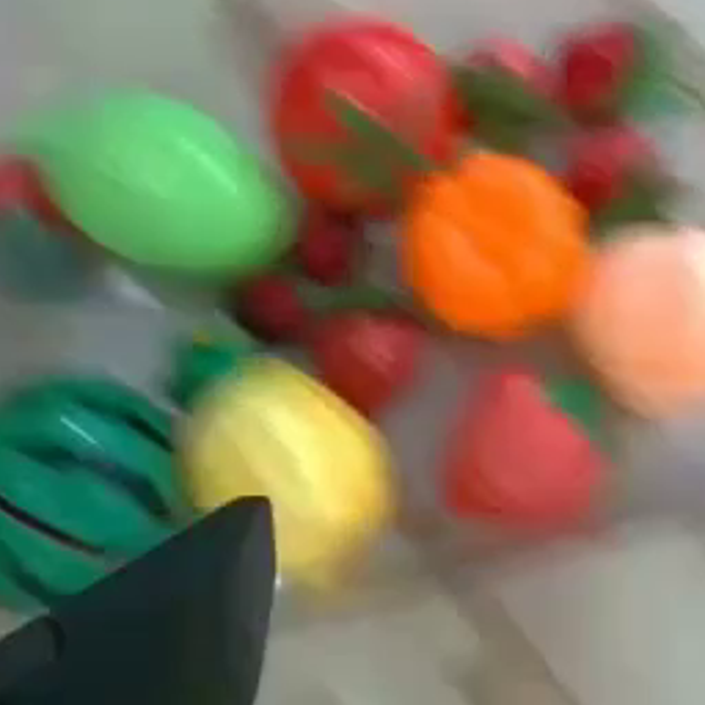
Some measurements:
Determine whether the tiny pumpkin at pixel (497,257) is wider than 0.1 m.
no
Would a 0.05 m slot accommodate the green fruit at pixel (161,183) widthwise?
no
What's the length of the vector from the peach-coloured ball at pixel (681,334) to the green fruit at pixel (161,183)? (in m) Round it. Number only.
0.15
